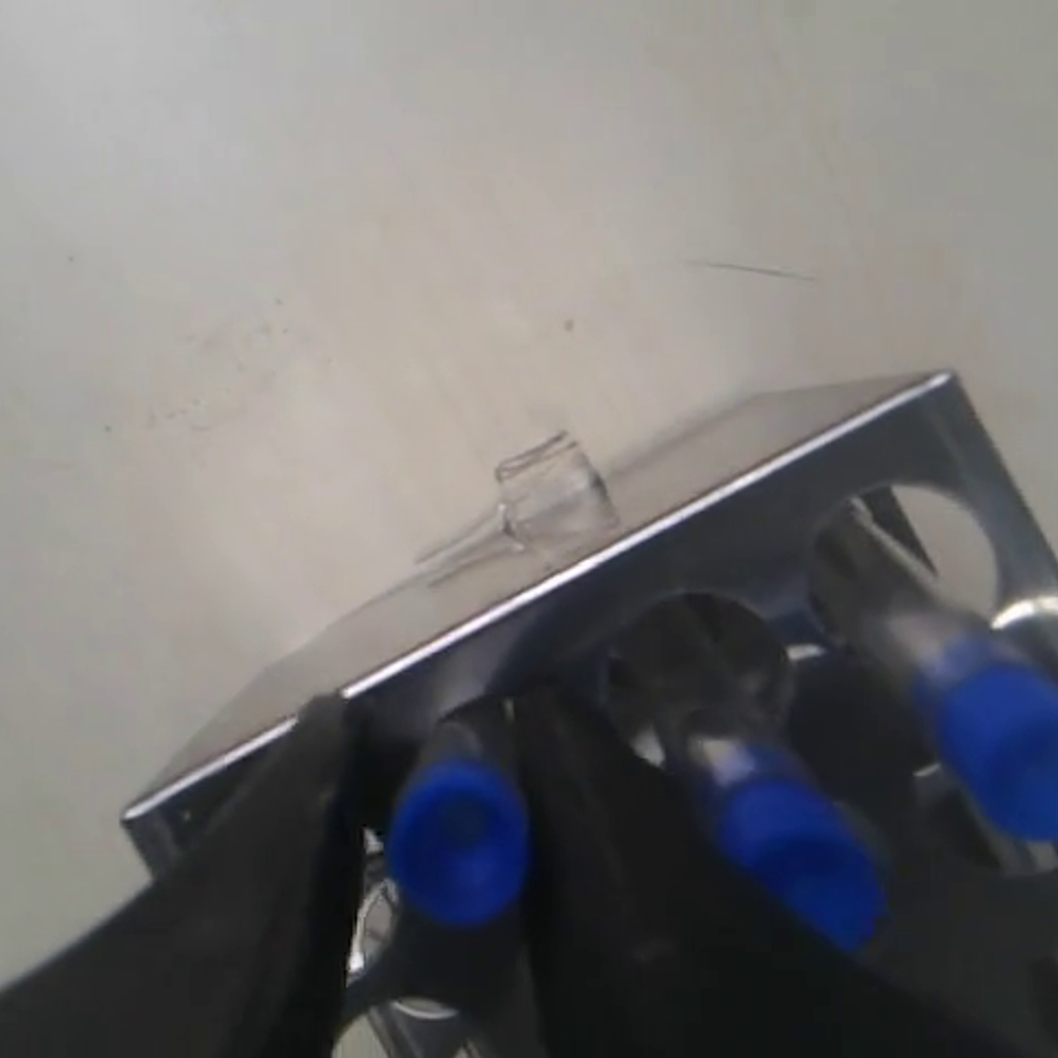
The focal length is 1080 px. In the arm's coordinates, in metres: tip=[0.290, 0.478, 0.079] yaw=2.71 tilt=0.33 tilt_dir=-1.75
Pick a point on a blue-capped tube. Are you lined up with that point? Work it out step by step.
Blue-capped tube: pixel (461, 840)
Where the gripper would land: (446, 771)
Offset right in the image ~ 0.003 m
Offset up in the image ~ 0.001 m
Image right, in the arm's axes = (cos(yaw), sin(yaw)) = (cos(2.71), sin(2.71)) = (-0.908, 0.418)
Image up, in the arm's axes = (-sin(yaw), cos(yaw)) = (-0.418, -0.908)
Move = offset right * image right + offset up * image up = 0.003 * (-0.908, 0.418) + 0.001 * (-0.418, -0.908) = (-0.003, 0.000) m
New position = tip + move = (0.290, 0.478) + (-0.003, 0.000) = (0.287, 0.478) m
Distance to move = sqrt((-0.003)**2 + 0.000**2) = 0.003 m
Lined up (within 0.02 m)? 0.003 < 0.02, so yes
